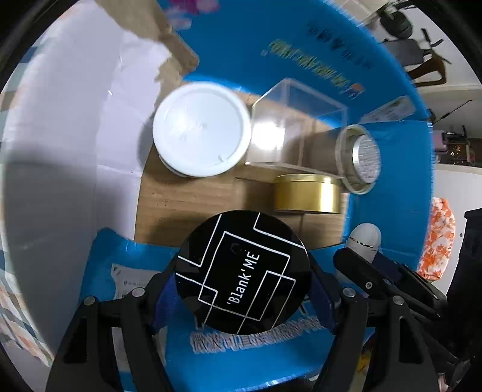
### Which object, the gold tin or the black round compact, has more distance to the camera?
the gold tin

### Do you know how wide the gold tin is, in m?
0.027 metres

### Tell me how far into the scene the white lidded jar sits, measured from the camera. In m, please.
0.092 metres

